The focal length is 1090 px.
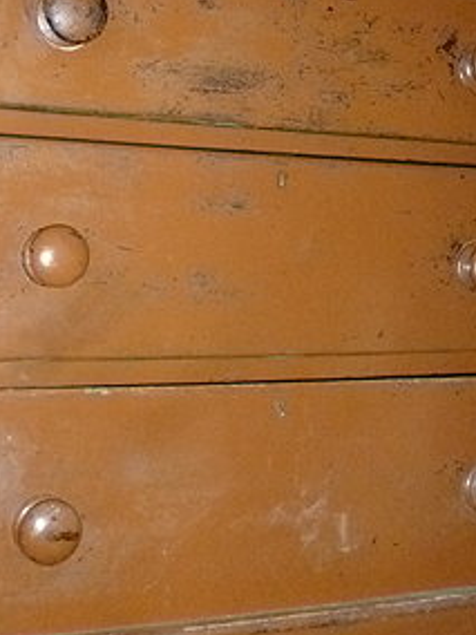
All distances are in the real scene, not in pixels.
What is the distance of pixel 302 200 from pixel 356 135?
4.1 inches

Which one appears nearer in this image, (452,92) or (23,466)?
(23,466)

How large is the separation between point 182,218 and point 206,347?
0.46 ft

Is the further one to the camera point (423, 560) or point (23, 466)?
point (423, 560)

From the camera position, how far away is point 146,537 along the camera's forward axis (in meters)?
1.15

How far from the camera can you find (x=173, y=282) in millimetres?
1154

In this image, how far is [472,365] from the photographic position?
133 cm

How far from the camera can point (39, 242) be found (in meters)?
1.07

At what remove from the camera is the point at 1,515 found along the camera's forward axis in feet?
3.55

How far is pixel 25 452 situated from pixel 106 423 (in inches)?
3.3

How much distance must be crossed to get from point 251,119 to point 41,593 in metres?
0.53

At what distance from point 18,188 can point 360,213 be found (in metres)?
0.40

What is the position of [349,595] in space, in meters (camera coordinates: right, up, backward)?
(0.12, -0.30, -1.25)

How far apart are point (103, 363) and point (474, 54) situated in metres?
0.58

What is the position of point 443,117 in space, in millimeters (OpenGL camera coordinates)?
(246, 239, -1288)

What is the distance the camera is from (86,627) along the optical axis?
1123 millimetres

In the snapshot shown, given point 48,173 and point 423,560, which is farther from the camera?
point 423,560

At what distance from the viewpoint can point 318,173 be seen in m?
1.22

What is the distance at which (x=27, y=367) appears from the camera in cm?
109

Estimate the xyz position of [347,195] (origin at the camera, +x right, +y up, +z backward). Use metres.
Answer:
(0.13, 0.14, -1.24)

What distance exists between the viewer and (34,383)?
110cm
